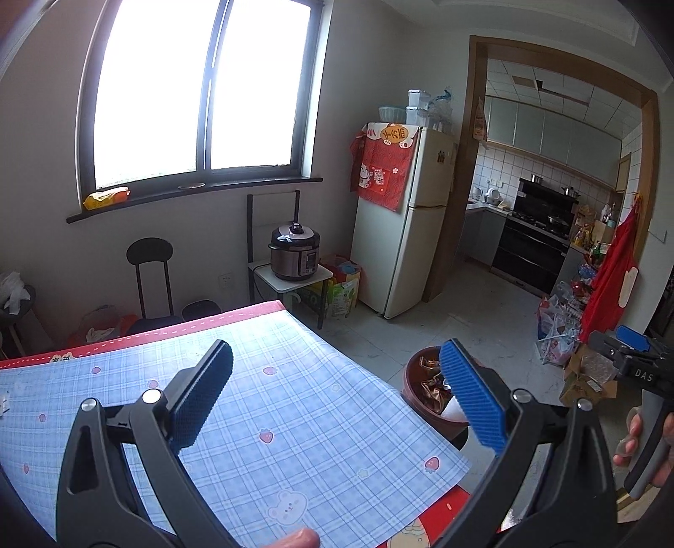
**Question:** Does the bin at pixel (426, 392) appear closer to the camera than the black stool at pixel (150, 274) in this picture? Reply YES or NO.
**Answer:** YES

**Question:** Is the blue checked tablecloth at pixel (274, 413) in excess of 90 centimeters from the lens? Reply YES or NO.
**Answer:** NO

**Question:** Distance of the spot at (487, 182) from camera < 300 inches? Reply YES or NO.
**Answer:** YES

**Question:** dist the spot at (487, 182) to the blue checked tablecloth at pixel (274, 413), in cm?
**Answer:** Somewhere around 386.7 centimeters.

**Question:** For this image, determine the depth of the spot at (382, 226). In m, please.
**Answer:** Approximately 1.713 meters.

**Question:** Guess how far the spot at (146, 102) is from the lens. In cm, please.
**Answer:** Its depth is about 84.0 centimeters.

